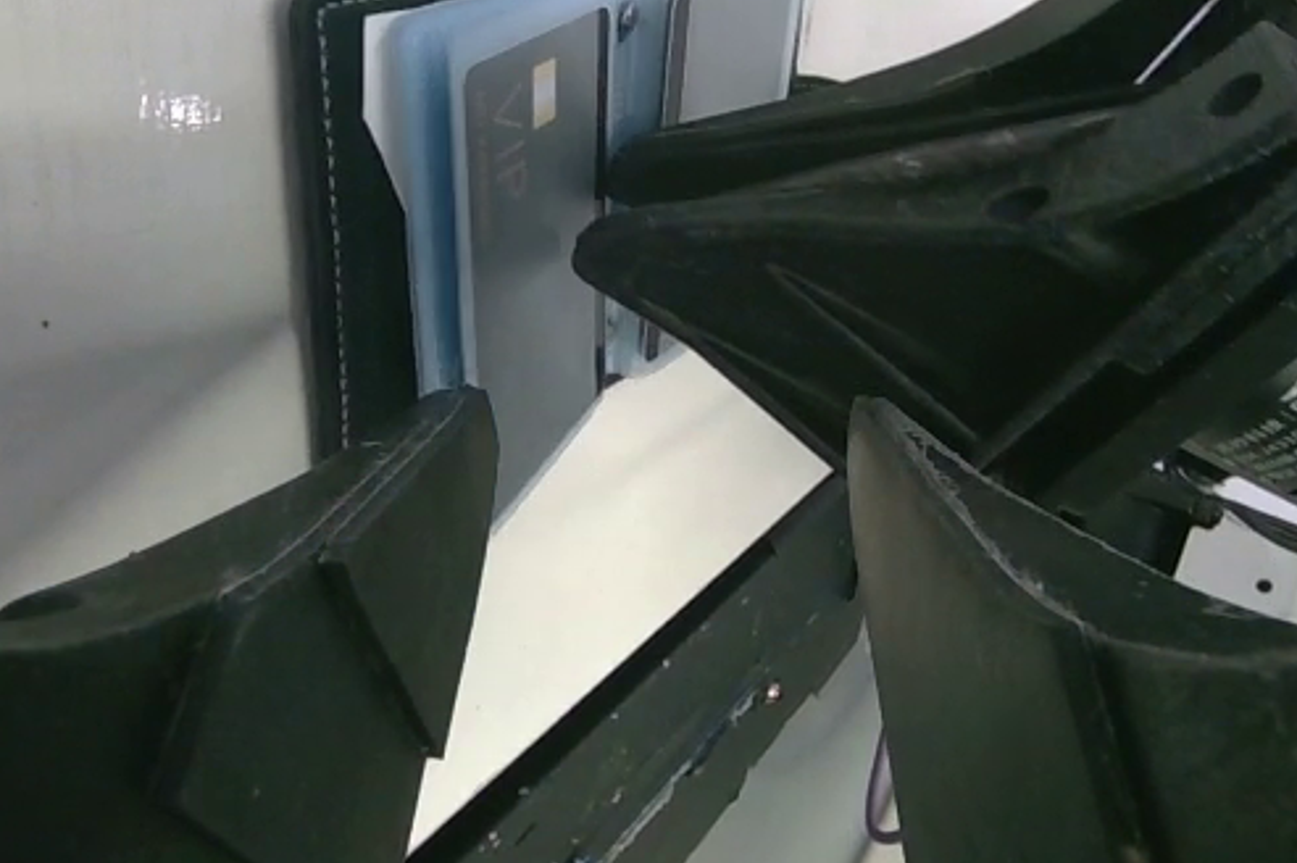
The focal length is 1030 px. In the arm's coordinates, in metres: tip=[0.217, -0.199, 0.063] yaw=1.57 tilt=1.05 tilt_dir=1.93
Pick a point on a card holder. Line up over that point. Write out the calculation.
Card holder: pixel (438, 88)
Spot straight below the gripper: (425, 306)
Error right in the picture ~ 0.008 m
Error up in the picture ~ 0.036 m
Picture right, in the arm's axes = (cos(yaw), sin(yaw)) = (cos(1.57), sin(1.57)) = (0.001, 1.000)
Picture up, in the arm's axes = (-sin(yaw), cos(yaw)) = (-1.000, 0.001)
Move = error right * picture right + error up * picture up = 0.008 * (0.001, 1.000) + 0.036 * (-1.000, 0.001) = (-0.036, 0.008) m
Goal = tip + move = (0.217, -0.199) + (-0.036, 0.008) = (0.181, -0.191) m
Distance to move = sqrt((-0.036)**2 + 0.008**2) = 0.037 m
Lined up before moving (within 0.02 m)? 0.037 >= 0.02, so no
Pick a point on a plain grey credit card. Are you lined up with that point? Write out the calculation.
Plain grey credit card: pixel (532, 98)
Spot straight below the gripper: (425, 306)
Error right in the picture ~ 0.029 m
Error up in the picture ~ 0.027 m
Picture right, in the arm's axes = (cos(yaw), sin(yaw)) = (cos(1.57), sin(1.57)) = (0.001, 1.000)
Picture up, in the arm's axes = (-sin(yaw), cos(yaw)) = (-1.000, 0.001)
Move = error right * picture right + error up * picture up = 0.029 * (0.001, 1.000) + 0.027 * (-1.000, 0.001) = (-0.027, 0.029) m
Goal = tip + move = (0.217, -0.199) + (-0.027, 0.029) = (0.190, -0.170) m
Distance to move = sqrt((-0.027)**2 + 0.029**2) = 0.040 m
Lined up (within 0.02 m)? 0.040 >= 0.02, so no
